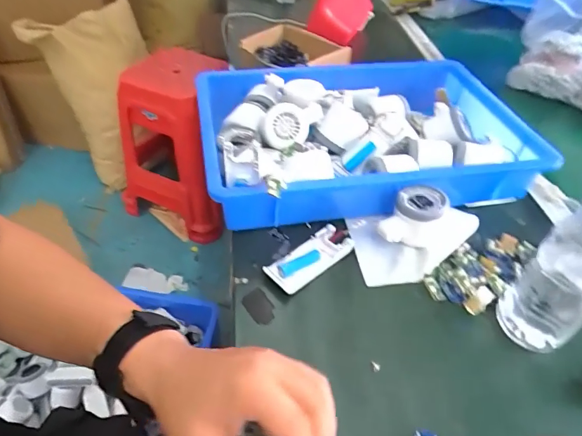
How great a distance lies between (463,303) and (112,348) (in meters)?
0.34

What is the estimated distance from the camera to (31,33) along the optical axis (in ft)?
4.34

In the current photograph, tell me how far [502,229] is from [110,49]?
51.26 inches

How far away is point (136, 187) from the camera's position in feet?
4.59

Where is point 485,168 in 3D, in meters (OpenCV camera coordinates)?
(0.227, -0.057, 0.487)

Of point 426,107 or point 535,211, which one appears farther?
point 426,107

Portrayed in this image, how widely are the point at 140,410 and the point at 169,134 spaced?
0.99 metres

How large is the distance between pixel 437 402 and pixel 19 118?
1738 millimetres

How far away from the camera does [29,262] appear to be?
14.37 inches

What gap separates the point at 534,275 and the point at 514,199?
8.41 inches

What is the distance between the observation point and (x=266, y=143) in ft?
1.78

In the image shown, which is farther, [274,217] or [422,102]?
[422,102]

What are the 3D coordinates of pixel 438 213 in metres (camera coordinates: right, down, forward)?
(0.162, -0.005, 0.458)

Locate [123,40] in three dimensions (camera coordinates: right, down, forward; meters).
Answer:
(-0.553, -0.588, 1.378)

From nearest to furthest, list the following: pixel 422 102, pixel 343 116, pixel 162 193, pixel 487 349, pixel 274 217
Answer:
pixel 487 349
pixel 274 217
pixel 343 116
pixel 422 102
pixel 162 193

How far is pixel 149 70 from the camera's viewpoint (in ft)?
3.92

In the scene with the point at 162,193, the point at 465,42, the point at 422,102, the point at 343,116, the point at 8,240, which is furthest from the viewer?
the point at 162,193

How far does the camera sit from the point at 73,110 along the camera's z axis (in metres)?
1.48

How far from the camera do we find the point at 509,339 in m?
0.42

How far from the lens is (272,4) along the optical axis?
3.505 feet

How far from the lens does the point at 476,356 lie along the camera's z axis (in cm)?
40.5

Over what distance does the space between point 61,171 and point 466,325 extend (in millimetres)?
1607

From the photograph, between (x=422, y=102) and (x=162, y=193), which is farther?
(x=162, y=193)
